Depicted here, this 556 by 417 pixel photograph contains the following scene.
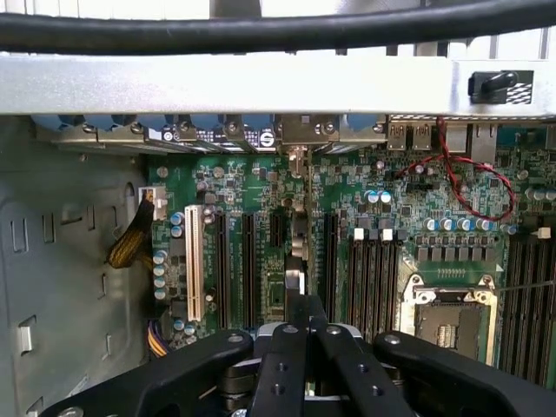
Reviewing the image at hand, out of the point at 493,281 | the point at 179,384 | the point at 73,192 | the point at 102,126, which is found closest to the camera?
the point at 179,384

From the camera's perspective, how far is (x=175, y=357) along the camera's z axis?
93 mm

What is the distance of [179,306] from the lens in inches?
10.23

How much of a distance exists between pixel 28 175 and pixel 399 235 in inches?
8.54

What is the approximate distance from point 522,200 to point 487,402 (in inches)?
9.11

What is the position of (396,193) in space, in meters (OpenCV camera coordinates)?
(0.090, -0.014, 0.257)

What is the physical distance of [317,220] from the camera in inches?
10.18

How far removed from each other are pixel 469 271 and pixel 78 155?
0.910 ft

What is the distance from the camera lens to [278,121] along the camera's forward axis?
0.141 meters

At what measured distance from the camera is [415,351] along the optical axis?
0.097 meters

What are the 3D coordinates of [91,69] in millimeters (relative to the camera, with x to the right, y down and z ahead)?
(-54, -41, 98)

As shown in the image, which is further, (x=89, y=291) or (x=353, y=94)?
(x=89, y=291)

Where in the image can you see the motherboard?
(347, 208)

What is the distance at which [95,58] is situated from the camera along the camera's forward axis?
98 mm

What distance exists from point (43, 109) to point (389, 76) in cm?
10.3

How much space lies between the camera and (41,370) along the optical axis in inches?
5.94

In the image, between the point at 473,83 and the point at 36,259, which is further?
the point at 36,259

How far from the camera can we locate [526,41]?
0.841ft
